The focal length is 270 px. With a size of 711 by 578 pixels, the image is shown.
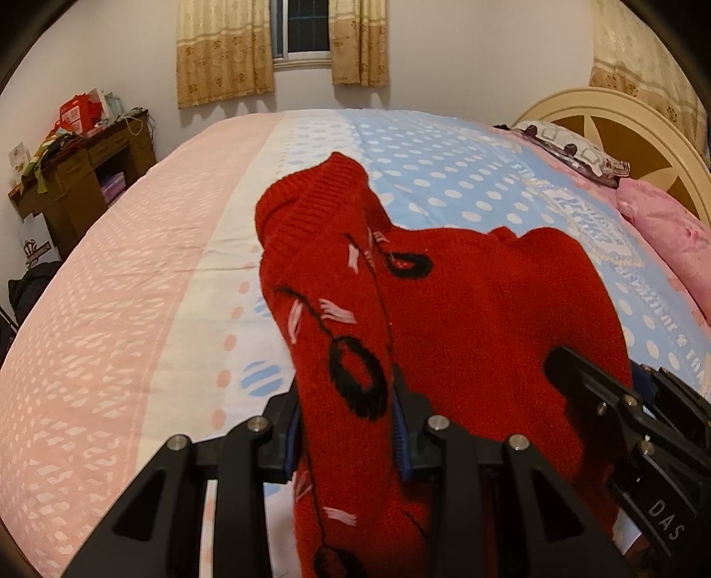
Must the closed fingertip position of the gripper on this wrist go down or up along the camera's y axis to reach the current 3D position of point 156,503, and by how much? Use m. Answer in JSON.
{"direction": "down", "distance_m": 0.017}

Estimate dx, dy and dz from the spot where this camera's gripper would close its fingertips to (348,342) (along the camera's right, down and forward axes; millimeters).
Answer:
(1, -21, -26)

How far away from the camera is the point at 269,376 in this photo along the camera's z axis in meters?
0.191

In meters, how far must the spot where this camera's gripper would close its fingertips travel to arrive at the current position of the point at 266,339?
0.104

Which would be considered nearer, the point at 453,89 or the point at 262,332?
the point at 262,332

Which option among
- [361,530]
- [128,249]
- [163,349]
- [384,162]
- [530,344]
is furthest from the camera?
[384,162]

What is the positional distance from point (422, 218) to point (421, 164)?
0.238 metres

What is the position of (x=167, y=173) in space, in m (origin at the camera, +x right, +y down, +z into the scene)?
(-0.428, -0.316, 0.492)

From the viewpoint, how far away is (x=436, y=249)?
16.0 cm

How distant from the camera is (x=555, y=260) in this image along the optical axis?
121 millimetres

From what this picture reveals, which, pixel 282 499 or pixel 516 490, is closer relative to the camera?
pixel 516 490

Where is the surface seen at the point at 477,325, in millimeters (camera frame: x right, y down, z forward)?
(66, 10, 128)

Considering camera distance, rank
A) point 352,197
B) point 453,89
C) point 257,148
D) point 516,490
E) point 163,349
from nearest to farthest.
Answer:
1. point 516,490
2. point 352,197
3. point 163,349
4. point 257,148
5. point 453,89

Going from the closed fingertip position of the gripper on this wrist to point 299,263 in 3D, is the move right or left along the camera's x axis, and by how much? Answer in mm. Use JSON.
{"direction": "left", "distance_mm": 22}

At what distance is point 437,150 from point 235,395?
2.195ft

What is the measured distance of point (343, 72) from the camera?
4.582ft

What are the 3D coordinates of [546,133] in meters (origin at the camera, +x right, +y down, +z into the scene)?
(0.970, -0.836, 0.854)

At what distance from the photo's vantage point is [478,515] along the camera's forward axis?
1.65 inches

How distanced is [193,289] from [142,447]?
0.534 feet

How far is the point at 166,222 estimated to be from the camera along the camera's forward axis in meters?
0.327

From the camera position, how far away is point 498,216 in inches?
14.19

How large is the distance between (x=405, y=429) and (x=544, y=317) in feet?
0.314

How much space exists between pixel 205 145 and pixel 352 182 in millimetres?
774

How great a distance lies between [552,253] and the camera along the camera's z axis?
0.124 meters

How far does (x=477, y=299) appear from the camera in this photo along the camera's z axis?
0.440 ft

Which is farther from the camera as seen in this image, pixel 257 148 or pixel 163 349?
pixel 257 148

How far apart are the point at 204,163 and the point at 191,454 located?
64.3 centimetres
